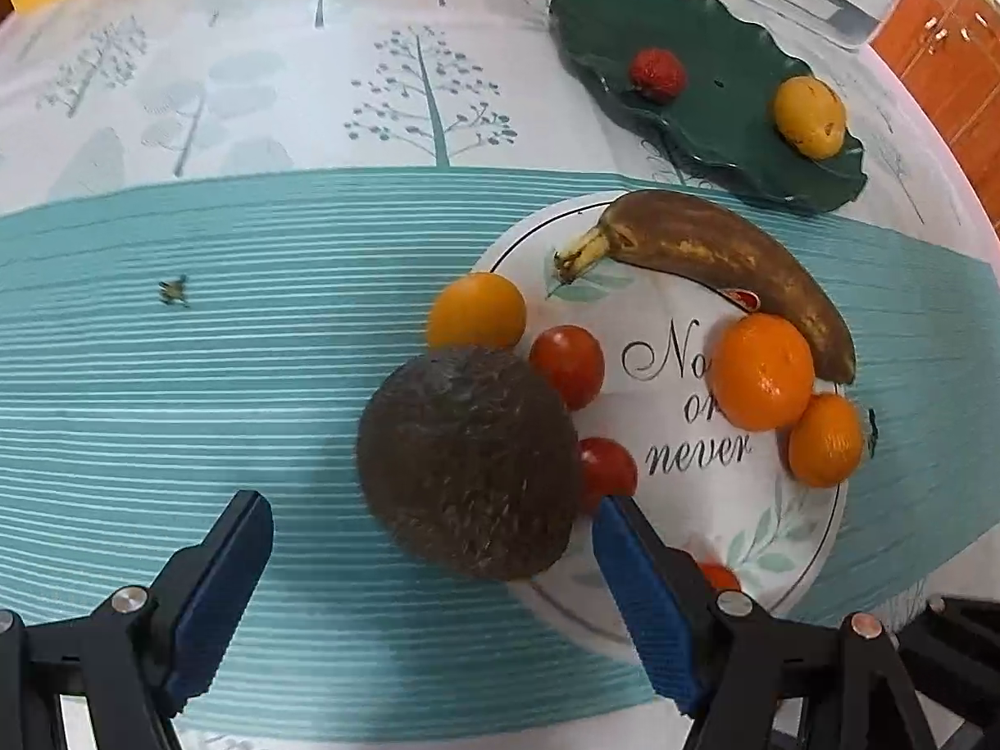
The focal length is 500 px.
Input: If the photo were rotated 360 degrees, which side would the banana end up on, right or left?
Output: right
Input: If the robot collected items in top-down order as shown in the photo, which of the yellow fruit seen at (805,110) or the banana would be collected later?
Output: the banana
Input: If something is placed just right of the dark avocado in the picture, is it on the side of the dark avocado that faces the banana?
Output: yes
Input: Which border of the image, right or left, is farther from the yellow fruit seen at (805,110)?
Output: left
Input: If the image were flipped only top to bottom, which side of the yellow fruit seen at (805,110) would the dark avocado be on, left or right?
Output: left
